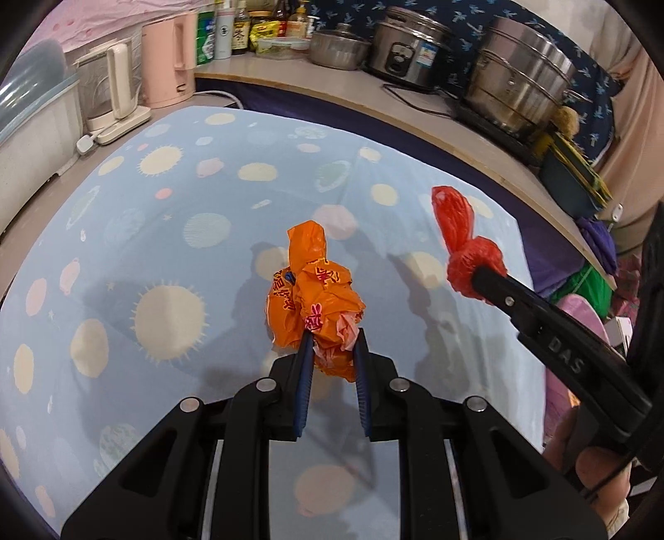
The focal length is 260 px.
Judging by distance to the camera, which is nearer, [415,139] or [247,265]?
[247,265]

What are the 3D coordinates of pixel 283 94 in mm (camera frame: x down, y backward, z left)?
(-381, -455, 107)

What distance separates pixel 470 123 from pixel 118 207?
73.7 centimetres

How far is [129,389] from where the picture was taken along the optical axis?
0.129 metres

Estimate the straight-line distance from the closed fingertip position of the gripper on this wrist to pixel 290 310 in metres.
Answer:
0.026

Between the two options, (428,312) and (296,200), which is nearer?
(428,312)

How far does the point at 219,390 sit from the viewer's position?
15.1 centimetres

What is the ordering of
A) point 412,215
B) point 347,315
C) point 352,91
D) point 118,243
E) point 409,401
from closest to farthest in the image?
point 409,401
point 347,315
point 118,243
point 412,215
point 352,91

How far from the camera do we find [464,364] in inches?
7.94

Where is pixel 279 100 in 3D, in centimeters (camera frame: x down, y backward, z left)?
(-37.5, -47.0, 11.9)

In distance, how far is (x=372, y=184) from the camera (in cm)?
30.5

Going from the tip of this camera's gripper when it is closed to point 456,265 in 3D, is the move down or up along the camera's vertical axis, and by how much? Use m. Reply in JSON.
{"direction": "up", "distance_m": 0.038}

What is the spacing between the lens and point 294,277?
0.460 ft

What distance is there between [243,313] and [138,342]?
0.093 metres

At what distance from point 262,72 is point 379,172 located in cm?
45.0

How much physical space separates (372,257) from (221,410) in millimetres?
199

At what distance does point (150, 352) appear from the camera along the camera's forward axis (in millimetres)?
149

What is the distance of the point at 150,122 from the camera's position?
1.225ft

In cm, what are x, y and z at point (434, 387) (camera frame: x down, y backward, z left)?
(9.9, -18.5, -8.5)

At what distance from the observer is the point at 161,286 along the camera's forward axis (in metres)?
0.179

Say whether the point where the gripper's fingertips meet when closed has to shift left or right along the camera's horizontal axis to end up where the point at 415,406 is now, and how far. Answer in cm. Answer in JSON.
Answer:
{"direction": "right", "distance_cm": 2.4}

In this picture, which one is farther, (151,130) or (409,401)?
(151,130)

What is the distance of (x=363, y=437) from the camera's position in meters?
0.154

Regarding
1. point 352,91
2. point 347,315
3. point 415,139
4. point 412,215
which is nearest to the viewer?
point 347,315

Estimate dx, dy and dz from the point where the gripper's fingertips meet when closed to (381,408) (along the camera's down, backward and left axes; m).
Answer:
(0.007, 0.063, -0.015)

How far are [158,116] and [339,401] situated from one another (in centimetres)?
62.6

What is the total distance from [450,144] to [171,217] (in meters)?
0.464
